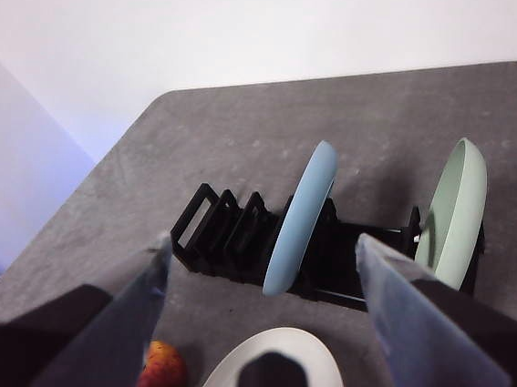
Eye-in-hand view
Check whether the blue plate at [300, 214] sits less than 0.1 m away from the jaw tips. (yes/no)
No.
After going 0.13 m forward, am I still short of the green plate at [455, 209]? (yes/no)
Yes.
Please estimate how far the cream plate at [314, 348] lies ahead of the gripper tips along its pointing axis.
240 mm.
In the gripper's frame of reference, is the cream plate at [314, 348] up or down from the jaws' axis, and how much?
282 mm down.
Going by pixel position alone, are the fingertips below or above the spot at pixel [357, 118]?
Below.
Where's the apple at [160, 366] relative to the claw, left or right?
Left.
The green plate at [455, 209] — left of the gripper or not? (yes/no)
No.
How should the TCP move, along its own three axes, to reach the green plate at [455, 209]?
149 mm right, then 76 mm down, then 174 mm forward.
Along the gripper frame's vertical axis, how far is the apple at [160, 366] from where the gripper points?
317 mm down.
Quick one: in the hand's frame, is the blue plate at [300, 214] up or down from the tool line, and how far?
116 mm down.
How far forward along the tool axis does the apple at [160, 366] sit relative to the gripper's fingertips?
248 mm.
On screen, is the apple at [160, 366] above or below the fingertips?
Below.
